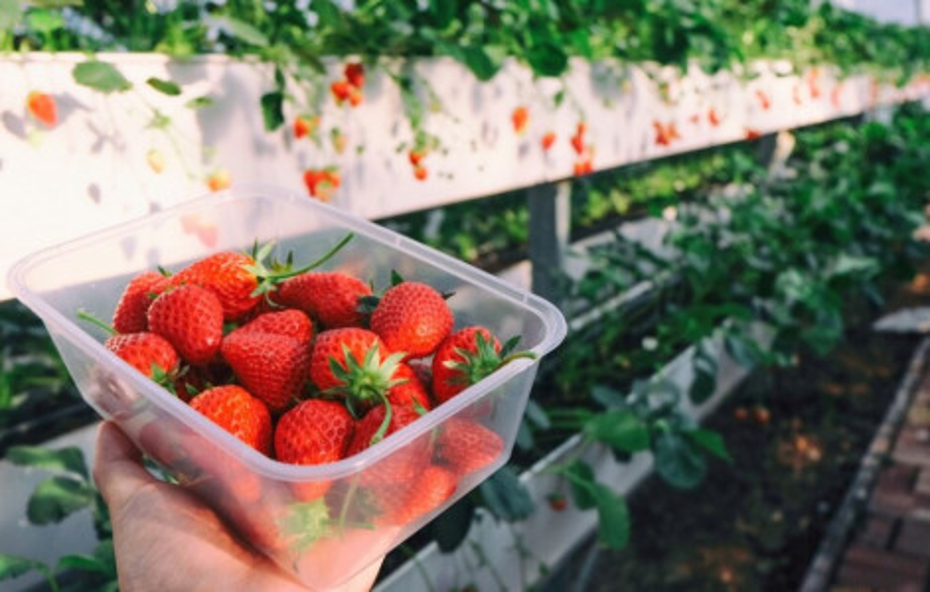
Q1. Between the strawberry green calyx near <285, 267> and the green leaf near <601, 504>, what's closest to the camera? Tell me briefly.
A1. Closer: the strawberry green calyx

